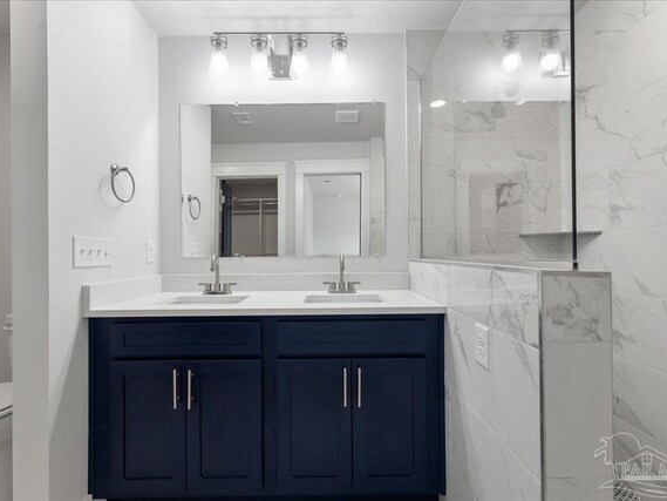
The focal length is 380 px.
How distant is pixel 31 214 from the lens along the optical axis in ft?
4.22

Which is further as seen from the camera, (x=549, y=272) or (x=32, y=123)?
(x=32, y=123)

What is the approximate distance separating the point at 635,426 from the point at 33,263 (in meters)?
2.23

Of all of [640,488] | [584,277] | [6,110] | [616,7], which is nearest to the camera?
[584,277]

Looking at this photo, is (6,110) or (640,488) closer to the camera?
(640,488)

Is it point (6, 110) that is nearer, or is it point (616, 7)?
point (616, 7)

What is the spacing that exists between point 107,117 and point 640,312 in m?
2.29

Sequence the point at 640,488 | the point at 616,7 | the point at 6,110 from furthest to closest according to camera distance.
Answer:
the point at 6,110 > the point at 616,7 > the point at 640,488

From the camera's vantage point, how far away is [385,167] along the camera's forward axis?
2.18 metres

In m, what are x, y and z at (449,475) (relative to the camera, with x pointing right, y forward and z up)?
(0.46, 1.49, -0.89)

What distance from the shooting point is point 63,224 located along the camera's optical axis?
136 centimetres

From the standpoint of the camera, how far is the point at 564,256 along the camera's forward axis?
2.84 feet

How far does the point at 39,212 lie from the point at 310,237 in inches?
49.1

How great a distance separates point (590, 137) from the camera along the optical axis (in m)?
1.48

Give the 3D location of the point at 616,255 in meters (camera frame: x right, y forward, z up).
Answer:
(1.09, 1.45, -0.02)

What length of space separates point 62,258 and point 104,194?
0.38 m

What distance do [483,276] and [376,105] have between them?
139cm

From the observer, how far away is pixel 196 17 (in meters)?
2.01

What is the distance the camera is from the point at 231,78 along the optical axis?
86.1 inches

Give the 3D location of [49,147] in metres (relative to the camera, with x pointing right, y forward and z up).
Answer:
(-0.98, 1.30, 0.36)

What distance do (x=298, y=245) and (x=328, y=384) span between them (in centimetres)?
89

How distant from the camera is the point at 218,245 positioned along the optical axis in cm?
219

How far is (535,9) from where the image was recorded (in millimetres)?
969
